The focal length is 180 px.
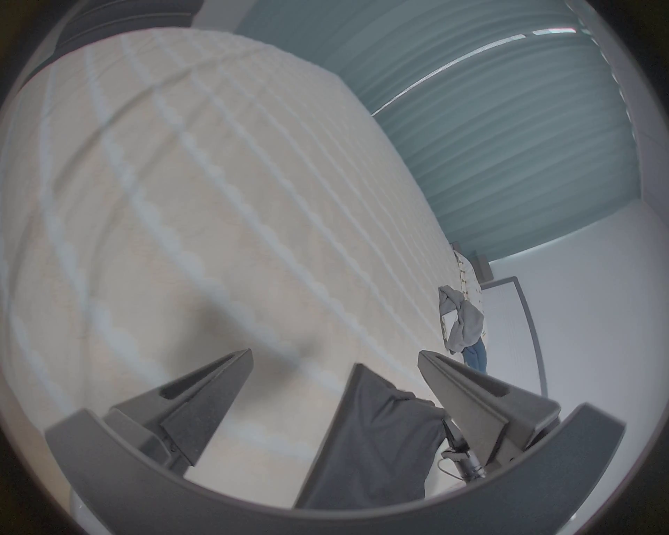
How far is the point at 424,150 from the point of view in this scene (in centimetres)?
110.4

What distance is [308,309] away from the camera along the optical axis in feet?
0.620

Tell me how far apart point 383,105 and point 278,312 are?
1.510 m

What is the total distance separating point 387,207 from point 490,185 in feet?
4.324

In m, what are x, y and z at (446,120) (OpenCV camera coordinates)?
(0.783, -1.018, 0.896)

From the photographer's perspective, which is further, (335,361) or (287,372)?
(335,361)

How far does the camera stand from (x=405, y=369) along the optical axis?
0.945ft

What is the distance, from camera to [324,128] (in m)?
0.346

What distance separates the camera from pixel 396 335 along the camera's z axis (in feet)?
0.976

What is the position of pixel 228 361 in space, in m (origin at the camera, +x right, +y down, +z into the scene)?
(-0.050, 0.045, 0.073)

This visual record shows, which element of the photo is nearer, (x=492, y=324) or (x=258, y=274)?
(x=258, y=274)

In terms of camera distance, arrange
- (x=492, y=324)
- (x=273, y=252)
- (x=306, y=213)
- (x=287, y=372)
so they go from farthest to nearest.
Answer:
(x=492, y=324) > (x=306, y=213) > (x=273, y=252) > (x=287, y=372)

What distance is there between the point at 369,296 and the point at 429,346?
0.868 feet

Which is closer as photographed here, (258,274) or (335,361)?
(258,274)

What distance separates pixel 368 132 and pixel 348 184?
18.92 inches

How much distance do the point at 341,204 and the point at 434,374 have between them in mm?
274

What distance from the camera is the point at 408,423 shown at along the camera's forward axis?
0.218 m

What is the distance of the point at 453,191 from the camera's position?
1.214m

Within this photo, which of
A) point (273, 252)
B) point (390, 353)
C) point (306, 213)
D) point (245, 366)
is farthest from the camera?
point (390, 353)

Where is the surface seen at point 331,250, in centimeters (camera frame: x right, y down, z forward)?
(-0.3, -2.2, 24.2)

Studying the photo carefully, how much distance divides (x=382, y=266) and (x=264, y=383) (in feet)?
0.878

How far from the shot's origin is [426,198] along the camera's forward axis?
1339mm

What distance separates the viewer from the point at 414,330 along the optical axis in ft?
1.160
